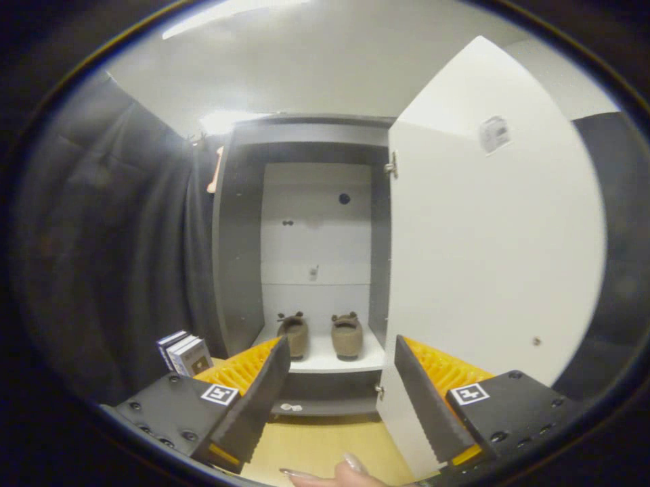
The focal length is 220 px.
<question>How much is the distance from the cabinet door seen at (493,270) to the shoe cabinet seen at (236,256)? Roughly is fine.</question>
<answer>47 centimeters or so.</answer>
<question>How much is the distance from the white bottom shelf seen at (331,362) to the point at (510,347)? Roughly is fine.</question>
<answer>40 centimeters or so.</answer>
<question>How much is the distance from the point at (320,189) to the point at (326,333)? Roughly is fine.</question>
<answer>50 centimeters or so.</answer>
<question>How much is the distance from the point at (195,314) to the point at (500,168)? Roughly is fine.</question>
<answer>108 centimeters or so.</answer>
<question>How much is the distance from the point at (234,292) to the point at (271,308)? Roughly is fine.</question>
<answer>26 centimeters or so.</answer>
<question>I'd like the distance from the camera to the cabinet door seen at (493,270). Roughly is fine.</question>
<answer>16 centimeters from the camera.</answer>
